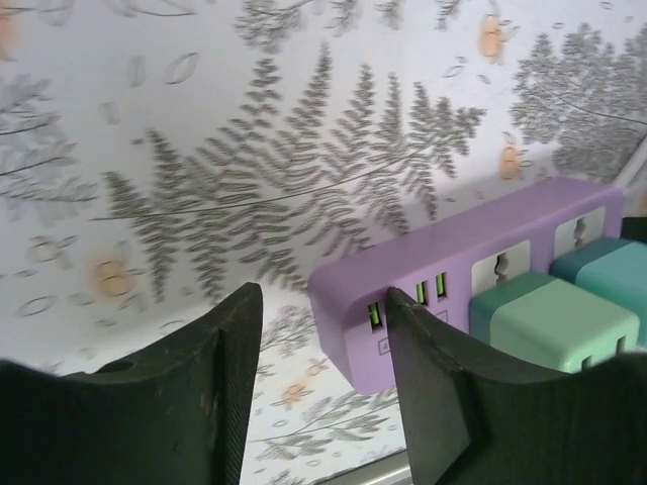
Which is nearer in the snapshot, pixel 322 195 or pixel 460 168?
pixel 322 195

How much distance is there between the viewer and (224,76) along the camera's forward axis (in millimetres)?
132

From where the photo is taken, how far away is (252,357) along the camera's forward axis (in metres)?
0.124

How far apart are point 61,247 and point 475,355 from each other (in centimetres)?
12.7

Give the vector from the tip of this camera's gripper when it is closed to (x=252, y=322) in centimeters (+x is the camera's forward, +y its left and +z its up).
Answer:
(-2.6, 2.2, -0.6)

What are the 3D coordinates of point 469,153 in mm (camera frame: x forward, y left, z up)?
(184, -70, 42)

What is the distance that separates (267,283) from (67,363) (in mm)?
77

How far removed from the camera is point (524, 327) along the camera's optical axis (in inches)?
5.63

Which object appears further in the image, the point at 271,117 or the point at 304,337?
the point at 304,337

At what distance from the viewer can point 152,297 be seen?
0.145 metres

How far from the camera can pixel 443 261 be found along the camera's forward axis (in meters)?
0.156

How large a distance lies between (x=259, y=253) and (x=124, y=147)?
0.060 metres

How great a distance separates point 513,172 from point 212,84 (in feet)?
0.493

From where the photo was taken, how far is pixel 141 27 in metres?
0.118

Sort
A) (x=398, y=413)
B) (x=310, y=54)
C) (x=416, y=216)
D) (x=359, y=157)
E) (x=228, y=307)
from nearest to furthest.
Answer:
(x=228, y=307) < (x=310, y=54) < (x=359, y=157) < (x=416, y=216) < (x=398, y=413)

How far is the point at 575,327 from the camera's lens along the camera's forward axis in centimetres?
13.6

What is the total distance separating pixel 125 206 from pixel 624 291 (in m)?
0.187

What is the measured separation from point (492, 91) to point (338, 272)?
0.357ft

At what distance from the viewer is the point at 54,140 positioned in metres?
0.118

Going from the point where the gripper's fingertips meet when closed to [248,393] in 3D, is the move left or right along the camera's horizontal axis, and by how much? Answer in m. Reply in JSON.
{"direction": "left", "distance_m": 0.023}

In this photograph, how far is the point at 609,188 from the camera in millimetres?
191

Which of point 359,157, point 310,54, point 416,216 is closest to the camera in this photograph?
point 310,54

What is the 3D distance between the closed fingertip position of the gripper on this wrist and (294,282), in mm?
21

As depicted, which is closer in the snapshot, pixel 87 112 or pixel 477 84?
pixel 87 112

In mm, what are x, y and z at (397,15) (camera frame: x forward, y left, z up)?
(150, -30, 87)

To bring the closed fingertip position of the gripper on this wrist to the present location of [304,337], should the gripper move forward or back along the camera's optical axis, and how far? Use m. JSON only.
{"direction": "forward", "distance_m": 0.029}

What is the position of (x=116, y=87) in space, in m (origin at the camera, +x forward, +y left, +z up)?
(0.121, 0.062, 0.048)
